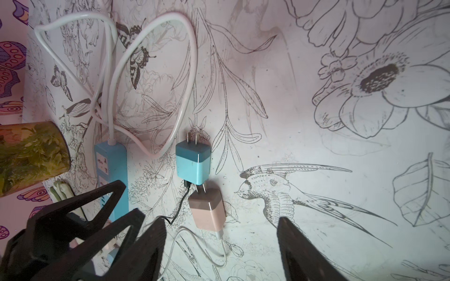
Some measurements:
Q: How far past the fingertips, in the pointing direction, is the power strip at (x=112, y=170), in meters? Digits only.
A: 0.171
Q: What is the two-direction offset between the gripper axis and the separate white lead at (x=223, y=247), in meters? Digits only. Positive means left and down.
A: (-0.002, 0.162)
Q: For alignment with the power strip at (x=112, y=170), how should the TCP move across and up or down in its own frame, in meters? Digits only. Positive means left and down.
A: (0.202, 0.093)
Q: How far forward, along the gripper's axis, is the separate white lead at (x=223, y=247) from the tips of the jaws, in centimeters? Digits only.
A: 8.4
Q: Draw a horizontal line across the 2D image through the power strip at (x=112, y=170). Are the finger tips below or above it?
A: below
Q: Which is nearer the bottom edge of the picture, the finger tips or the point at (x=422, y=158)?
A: the finger tips
